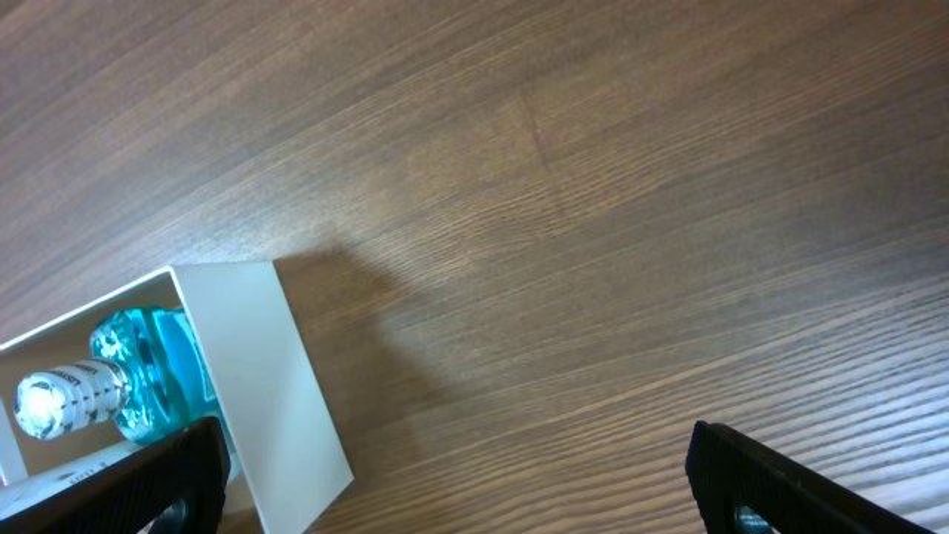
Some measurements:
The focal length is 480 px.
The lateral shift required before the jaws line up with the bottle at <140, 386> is 6.9 inches to the left.
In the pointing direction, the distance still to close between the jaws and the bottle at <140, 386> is 5.1 inches.
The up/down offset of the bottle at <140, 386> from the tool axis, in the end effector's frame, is 3.6 inches down.
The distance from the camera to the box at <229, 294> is 12.6 inches.
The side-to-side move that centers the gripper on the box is 6.4 inches to the left.
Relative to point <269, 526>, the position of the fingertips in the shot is higher.
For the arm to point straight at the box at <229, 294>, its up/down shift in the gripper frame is 3.1 inches down.
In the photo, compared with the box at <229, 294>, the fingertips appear lower.
